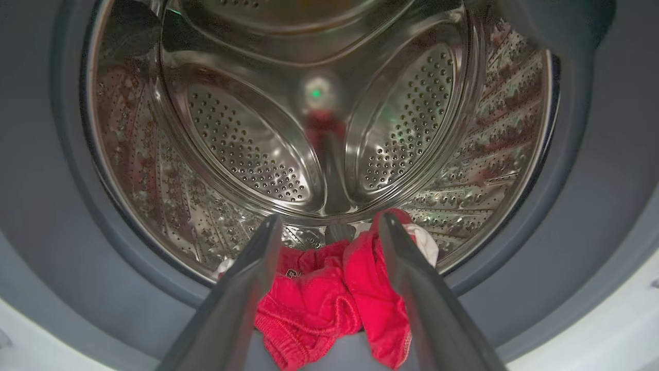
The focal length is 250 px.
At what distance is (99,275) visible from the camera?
15.1cm

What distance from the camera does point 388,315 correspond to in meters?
0.206

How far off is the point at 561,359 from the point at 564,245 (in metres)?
0.095

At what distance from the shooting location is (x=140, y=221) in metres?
0.202

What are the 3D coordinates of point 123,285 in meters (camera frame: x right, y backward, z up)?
(-0.143, -0.167, -0.073)

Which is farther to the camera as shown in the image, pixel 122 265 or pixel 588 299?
pixel 122 265

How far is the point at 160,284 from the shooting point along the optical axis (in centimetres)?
19.7

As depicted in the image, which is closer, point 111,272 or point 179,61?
point 111,272

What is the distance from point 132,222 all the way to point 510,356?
28.2 cm

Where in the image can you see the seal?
(591, 205)

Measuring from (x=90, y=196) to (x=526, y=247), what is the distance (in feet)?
0.908

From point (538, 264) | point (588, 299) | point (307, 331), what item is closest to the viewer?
point (588, 299)

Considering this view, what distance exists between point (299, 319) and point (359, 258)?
7.6 centimetres

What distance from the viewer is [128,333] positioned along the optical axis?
157 millimetres

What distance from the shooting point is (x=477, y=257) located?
19.7cm

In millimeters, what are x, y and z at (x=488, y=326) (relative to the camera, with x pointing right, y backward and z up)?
(111, -169, -102)

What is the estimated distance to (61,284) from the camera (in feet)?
0.413

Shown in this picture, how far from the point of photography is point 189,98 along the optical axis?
1.178 ft
